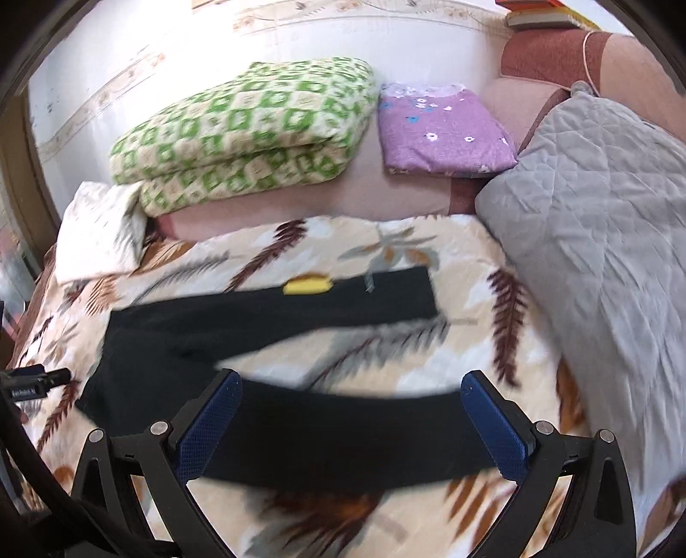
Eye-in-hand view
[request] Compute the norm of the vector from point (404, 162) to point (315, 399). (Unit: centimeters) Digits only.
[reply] 40.3
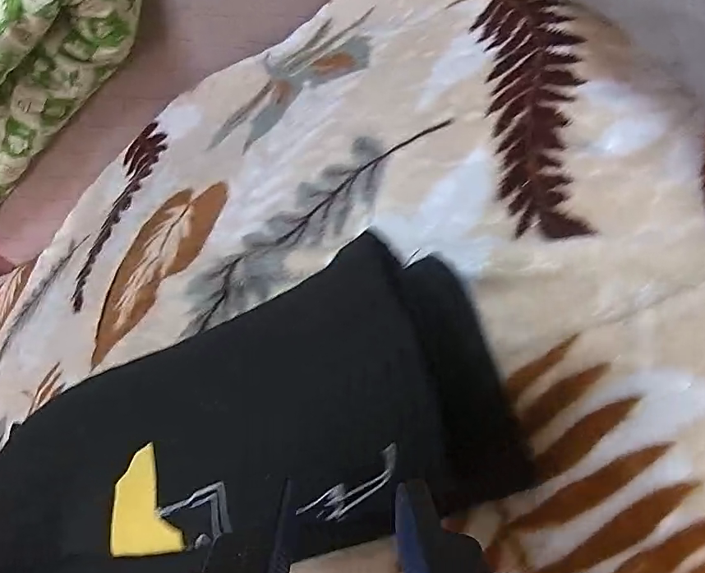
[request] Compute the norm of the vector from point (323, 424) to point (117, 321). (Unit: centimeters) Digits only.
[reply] 23.6
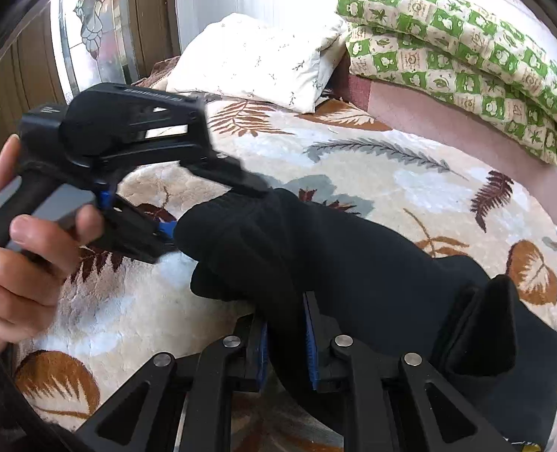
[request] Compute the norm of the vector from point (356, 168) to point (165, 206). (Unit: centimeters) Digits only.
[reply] 21.8
